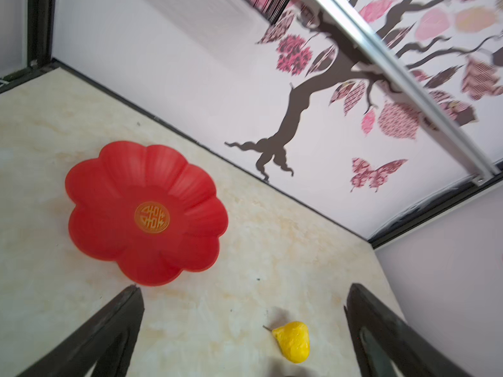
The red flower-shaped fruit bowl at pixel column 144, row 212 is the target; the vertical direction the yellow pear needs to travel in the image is up.
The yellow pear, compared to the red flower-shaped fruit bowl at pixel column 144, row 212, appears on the right side in the image.
